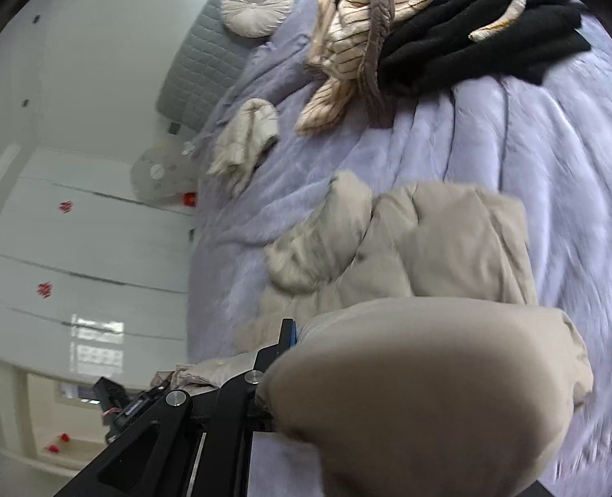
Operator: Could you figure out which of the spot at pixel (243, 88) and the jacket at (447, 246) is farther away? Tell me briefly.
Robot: The spot at pixel (243, 88).
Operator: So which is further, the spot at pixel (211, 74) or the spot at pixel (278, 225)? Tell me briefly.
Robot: The spot at pixel (211, 74) is more distant.
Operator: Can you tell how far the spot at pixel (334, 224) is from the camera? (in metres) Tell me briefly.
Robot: Somewhere near 0.323 metres.
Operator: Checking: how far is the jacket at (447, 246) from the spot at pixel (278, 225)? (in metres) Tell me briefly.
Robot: My estimate is 0.408 metres.
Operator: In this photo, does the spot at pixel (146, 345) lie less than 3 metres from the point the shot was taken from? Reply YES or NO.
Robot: YES
